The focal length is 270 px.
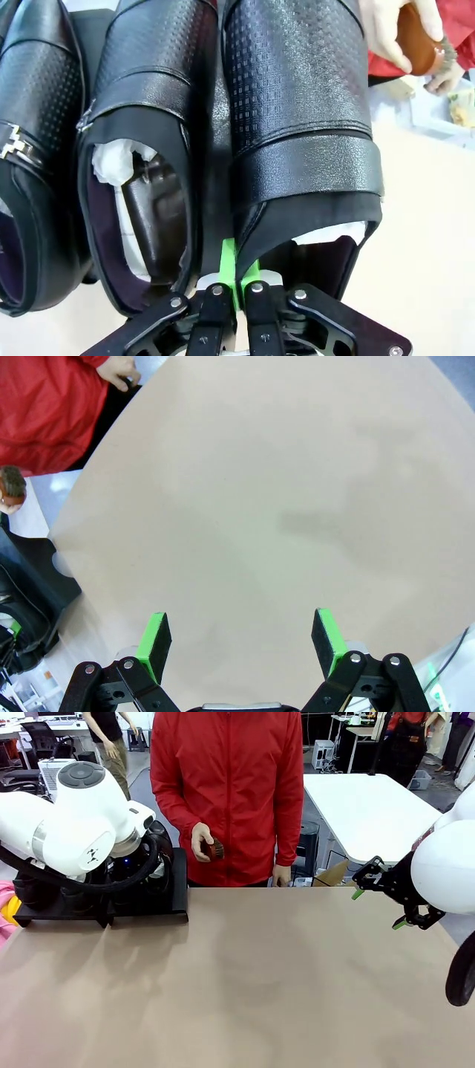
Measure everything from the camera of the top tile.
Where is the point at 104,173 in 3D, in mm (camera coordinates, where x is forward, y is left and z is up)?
(141, 77, 5)

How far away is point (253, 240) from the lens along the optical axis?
0.355 feet

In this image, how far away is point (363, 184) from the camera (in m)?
0.099

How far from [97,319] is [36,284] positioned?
0.589 ft

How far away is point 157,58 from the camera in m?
0.124

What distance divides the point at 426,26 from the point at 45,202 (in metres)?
0.353

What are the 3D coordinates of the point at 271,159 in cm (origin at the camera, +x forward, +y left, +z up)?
(10.6, -1.3, 0.9)

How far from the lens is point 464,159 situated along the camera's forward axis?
1.068 feet

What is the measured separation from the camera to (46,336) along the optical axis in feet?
0.878

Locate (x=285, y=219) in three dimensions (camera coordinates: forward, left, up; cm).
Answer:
(10.3, -1.8, -1.4)

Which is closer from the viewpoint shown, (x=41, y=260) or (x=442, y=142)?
(x=41, y=260)

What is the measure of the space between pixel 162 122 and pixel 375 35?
0.796ft

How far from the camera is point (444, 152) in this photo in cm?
32.3

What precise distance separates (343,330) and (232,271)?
0.057m

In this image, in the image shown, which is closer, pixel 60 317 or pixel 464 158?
pixel 60 317

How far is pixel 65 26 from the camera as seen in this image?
161mm

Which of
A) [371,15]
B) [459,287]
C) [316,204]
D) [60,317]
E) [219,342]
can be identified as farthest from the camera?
[459,287]

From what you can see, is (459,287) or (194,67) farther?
(459,287)

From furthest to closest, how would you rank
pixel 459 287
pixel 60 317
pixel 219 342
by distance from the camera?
pixel 459 287, pixel 60 317, pixel 219 342

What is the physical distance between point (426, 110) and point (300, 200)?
159.0 cm

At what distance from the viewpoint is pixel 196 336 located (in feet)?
0.255

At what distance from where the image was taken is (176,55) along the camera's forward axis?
12.7 centimetres

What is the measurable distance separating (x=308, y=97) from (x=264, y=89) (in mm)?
19
